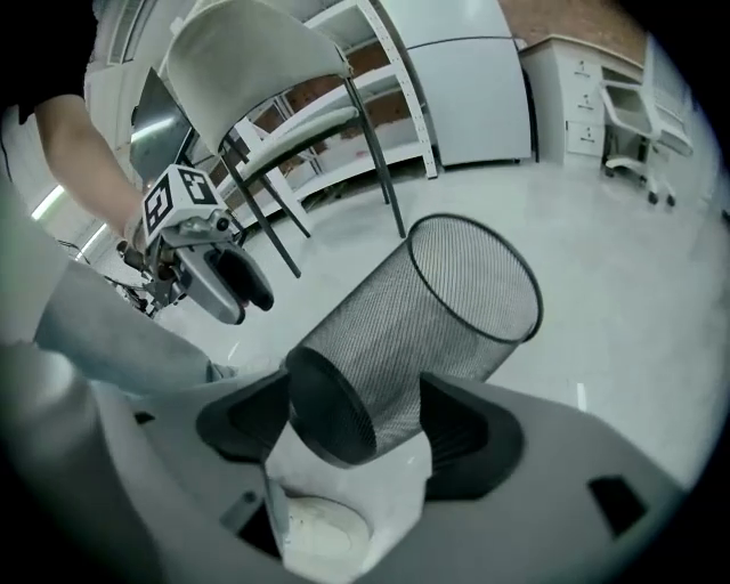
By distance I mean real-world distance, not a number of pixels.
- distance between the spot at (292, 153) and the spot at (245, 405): 55.3 cm.
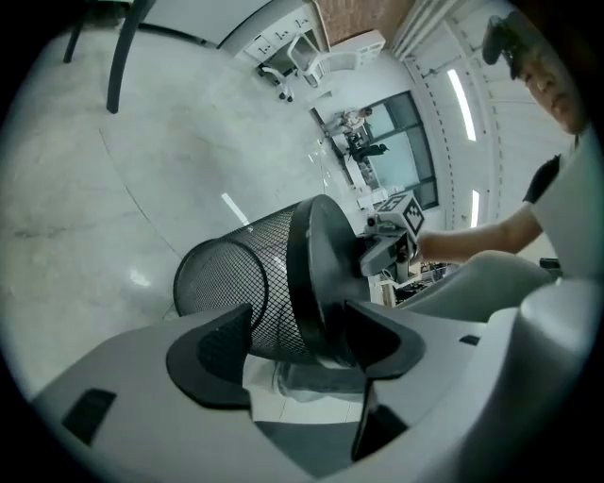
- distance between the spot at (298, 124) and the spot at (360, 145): 262.9 cm.
